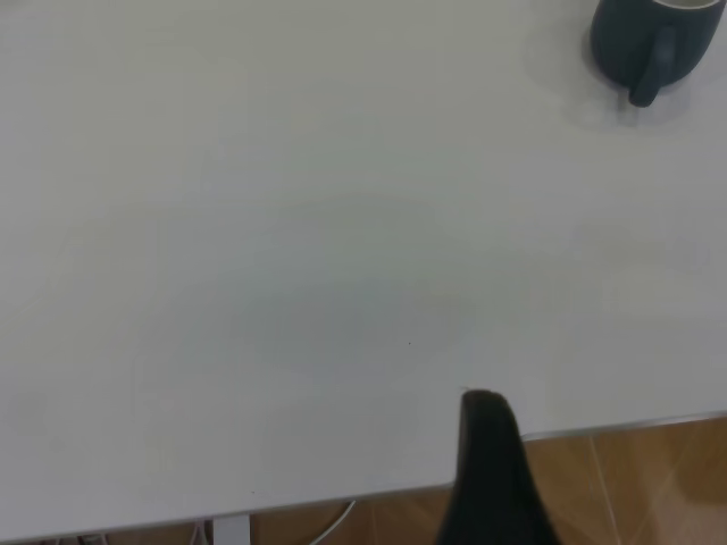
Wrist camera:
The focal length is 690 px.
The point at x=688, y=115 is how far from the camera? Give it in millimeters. 543 mm
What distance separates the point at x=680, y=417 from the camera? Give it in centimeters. 44.6 cm
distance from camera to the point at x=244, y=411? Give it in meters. 0.452 m
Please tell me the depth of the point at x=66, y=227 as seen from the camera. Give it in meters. 0.506 m
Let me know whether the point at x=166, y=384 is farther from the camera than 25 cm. yes
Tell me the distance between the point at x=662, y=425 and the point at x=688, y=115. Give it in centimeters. 24.4 cm
